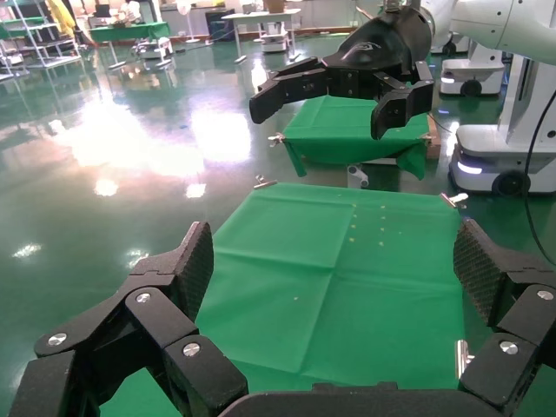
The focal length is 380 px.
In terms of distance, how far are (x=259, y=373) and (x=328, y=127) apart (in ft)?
4.02

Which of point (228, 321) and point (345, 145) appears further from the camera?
point (345, 145)

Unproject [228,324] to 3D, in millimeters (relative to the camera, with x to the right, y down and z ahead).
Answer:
(-94, 221, 726)

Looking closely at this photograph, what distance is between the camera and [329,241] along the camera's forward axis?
92.9 cm

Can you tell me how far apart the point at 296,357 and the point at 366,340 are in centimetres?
13.1

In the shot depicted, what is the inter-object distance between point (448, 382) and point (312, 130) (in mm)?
1220

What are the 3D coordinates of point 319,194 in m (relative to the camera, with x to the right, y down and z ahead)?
(0.125, -0.042, 1.126)

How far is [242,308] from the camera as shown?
29.83 inches

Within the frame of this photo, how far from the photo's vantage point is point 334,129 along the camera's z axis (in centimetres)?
162.5

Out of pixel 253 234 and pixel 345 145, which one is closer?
pixel 253 234

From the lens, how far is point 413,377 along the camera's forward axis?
60.8 centimetres

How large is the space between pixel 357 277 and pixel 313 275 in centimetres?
9.7

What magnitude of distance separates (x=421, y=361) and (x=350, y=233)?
1.262ft

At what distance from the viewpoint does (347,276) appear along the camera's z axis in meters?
0.82

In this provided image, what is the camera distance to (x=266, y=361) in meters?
0.65

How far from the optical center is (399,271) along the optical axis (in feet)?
2.72

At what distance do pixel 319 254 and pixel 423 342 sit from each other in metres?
0.31

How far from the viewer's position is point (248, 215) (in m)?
1.05

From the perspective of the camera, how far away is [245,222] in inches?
39.91

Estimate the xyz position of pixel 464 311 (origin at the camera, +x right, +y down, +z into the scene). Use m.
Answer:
(0.374, 0.207, 0.726)
